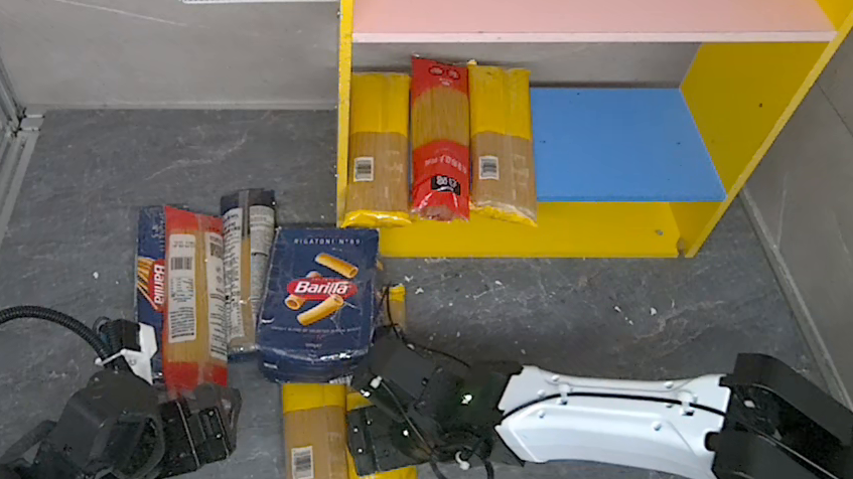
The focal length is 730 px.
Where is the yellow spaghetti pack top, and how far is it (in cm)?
(379, 108), 99.7 cm
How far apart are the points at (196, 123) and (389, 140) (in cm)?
39.4
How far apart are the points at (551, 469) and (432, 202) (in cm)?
34.1
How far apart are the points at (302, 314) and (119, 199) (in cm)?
38.7
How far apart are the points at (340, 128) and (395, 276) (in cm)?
27.7
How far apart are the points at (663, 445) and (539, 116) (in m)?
0.58
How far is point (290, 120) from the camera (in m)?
1.22
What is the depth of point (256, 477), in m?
0.85
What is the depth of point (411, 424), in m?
0.67
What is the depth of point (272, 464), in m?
0.86
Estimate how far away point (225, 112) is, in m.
1.23
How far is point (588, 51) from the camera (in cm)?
119.1
